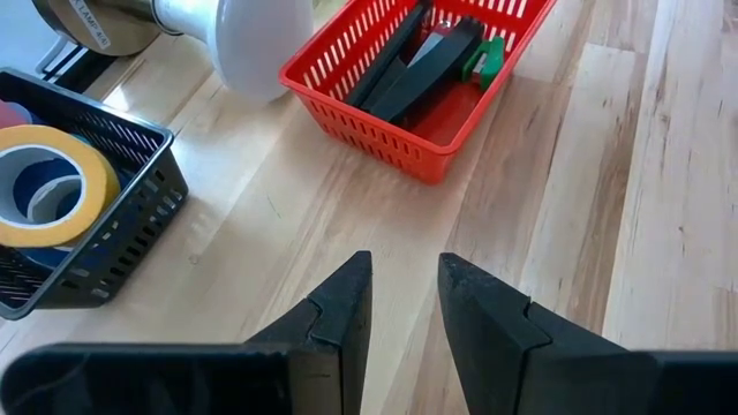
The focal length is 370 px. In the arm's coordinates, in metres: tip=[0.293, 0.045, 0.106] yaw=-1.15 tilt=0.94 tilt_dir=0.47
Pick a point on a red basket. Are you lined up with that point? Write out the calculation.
Red basket: pixel (381, 127)
Going straight down, the gripper lands at: (403, 355)
Offset right in the picture ≈ -0.008 m
Offset up in the picture ≈ 0.109 m
Picture right, in the arm's axes = (cos(yaw), sin(yaw)) = (cos(-1.15), sin(-1.15)) = (0.408, -0.913)
Picture up, in the arm's axes = (-sin(yaw), cos(yaw)) = (0.913, 0.408)
Move = offset right × picture right + offset up × picture up = -0.008 × (0.408, -0.913) + 0.109 × (0.913, 0.408) = (0.096, 0.052) m
Target = tip + move = (0.293, 0.045) + (0.096, 0.052) = (0.389, 0.097) m
Distance to move = √(0.096² + 0.052²) = 0.109 m
Lined up (within 0.02 m)? 0.109 ≥ 0.02, so no
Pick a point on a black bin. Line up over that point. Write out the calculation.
Black bin: pixel (127, 231)
Going straight down, the gripper lands at: (403, 355)
Offset right in the picture ≈ -0.152 m
Offset up in the picture ≈ 0.060 m
Picture right, in the arm's axes = (cos(yaw), sin(yaw)) = (cos(-1.15), sin(-1.15)) = (0.408, -0.913)
Picture up, in the arm's axes = (-sin(yaw), cos(yaw)) = (0.913, 0.408)
Move = offset right × picture right + offset up × picture up = -0.152 × (0.408, -0.913) + 0.060 × (0.913, 0.408) = (-0.007, 0.163) m
Target = tip + move = (0.293, 0.045) + (-0.007, 0.163) = (0.286, 0.208) m
Distance to move = √((-0.007)² + 0.163²) = 0.163 m
Lined up before the move (within 0.02 m)? 0.163 ≥ 0.02, so no
